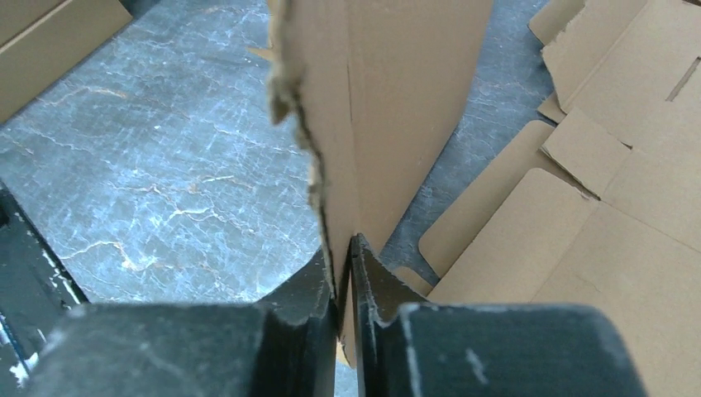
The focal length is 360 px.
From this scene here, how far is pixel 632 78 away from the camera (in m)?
0.32

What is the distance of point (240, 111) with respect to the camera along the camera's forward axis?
0.40m

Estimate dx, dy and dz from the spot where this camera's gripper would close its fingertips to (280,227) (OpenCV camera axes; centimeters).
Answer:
(-6.0, 0.8, 17.2)

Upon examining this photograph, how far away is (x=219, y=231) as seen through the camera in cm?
33.1

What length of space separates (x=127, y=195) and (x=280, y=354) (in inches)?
15.85

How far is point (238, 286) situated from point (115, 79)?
0.35 m

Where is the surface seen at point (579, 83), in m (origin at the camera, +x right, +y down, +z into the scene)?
(0.208, -0.105, 0.319)

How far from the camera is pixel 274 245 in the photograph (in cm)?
31.5

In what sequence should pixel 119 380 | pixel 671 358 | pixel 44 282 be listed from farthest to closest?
pixel 44 282 → pixel 671 358 → pixel 119 380

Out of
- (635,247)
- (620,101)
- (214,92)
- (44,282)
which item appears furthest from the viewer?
(214,92)

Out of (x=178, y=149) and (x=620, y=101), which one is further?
(x=178, y=149)

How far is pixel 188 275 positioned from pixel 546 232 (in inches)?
11.82

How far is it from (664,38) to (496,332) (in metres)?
0.44

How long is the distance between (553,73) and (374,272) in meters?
0.29

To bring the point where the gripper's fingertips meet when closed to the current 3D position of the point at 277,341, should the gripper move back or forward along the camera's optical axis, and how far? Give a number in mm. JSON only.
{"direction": "back", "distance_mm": 114}

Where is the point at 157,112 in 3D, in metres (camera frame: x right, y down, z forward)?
(-0.225, -0.103, 0.418)

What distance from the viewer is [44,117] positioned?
0.45 m

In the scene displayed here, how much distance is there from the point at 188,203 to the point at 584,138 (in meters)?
0.36

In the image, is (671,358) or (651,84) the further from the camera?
(651,84)

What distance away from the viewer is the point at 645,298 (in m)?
0.24

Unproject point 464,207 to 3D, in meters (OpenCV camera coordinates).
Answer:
(0.097, 0.006, 0.299)

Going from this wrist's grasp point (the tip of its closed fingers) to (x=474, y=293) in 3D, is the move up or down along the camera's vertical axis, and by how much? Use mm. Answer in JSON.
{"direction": "down", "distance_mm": 52}

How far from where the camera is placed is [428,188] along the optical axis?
1.025ft

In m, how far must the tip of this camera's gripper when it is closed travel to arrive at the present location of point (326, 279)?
0.06

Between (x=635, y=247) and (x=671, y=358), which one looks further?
(x=635, y=247)

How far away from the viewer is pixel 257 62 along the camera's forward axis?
0.42 meters

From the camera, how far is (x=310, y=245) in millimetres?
310
